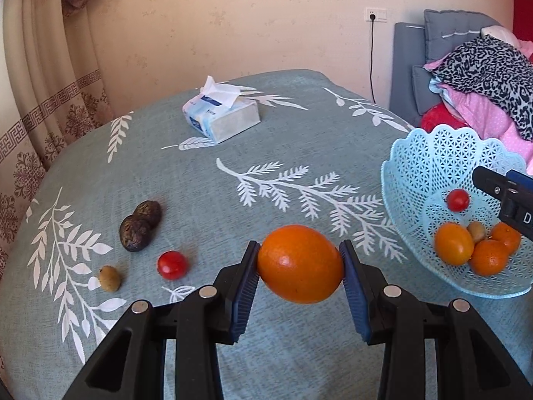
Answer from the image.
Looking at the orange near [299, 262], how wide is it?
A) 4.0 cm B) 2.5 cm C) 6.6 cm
A) 4.0 cm
